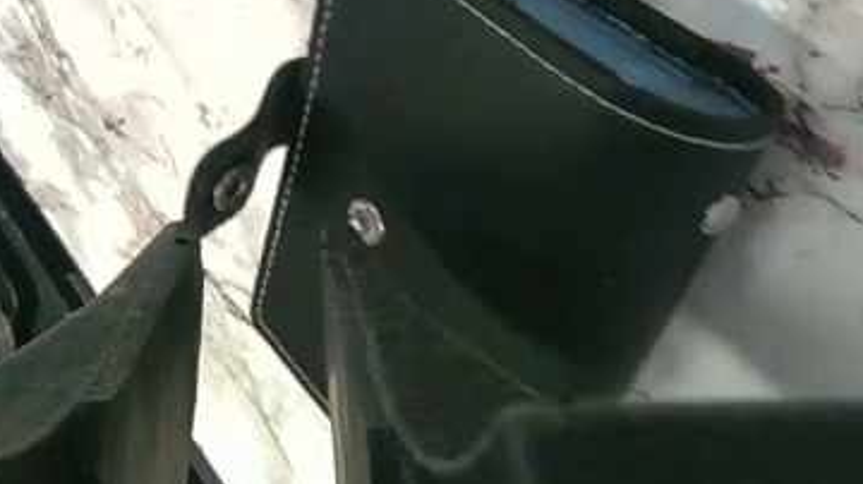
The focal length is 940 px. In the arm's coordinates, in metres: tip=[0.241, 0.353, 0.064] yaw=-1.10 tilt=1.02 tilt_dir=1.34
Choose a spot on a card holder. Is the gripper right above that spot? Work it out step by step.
Card holder: at (564, 144)
Spot straight below the gripper: (386, 204)
Offset right in the image ~ 0.037 m
Offset up in the image ~ 0.019 m
Image right, in the arm's axes = (cos(yaw), sin(yaw)) = (cos(-1.10), sin(-1.10)) = (0.454, -0.891)
Image up, in the arm's axes = (-sin(yaw), cos(yaw)) = (0.891, 0.454)
Move = offset right * image right + offset up * image up = 0.037 * (0.454, -0.891) + 0.019 * (0.891, 0.454) = (0.034, -0.024) m
Target = tip + move = (0.241, 0.353) + (0.034, -0.024) = (0.275, 0.329) m
Distance to move = sqrt(0.034**2 + (-0.024)**2) = 0.042 m
Lined up (within 0.02 m)? 0.042 >= 0.02, so no
